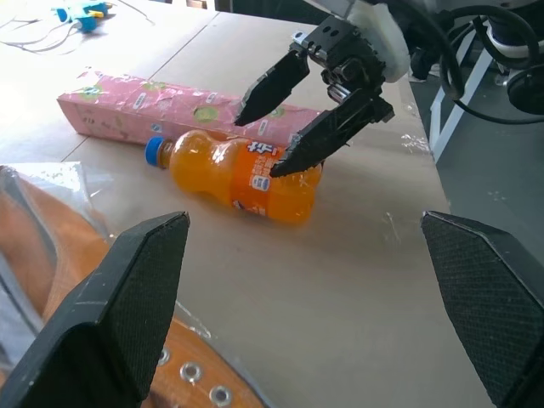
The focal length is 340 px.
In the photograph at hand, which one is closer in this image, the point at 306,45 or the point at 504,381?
the point at 504,381

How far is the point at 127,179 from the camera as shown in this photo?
0.308m

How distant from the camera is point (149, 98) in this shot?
0.341 metres

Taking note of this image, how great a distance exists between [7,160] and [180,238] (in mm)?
318

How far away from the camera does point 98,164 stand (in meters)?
0.320

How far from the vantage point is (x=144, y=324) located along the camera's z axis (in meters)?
0.070

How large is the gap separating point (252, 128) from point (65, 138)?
201 mm

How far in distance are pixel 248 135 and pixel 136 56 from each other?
316mm

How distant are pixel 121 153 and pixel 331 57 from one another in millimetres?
230

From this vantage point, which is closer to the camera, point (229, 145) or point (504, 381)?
point (504, 381)

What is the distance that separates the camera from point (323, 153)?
0.232 meters

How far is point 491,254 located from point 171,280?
0.246ft

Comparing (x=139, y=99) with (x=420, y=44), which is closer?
(x=420, y=44)

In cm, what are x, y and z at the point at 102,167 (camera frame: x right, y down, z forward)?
(-16.2, -3.6, 31.7)

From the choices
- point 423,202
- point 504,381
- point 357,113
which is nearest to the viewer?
point 504,381

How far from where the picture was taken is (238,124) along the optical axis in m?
0.295

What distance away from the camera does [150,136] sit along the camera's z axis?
336mm

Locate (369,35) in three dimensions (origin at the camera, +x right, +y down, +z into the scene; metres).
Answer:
(0.064, -0.113, 0.221)

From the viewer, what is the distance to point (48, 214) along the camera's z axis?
21.1 centimetres

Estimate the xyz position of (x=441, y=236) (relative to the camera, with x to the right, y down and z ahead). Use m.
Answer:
(0.047, 0.009, 0.092)

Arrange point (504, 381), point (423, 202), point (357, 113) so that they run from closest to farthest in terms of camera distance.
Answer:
1. point (504, 381)
2. point (357, 113)
3. point (423, 202)

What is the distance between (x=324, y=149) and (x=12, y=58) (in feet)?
1.682

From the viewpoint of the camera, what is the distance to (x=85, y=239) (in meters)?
0.203
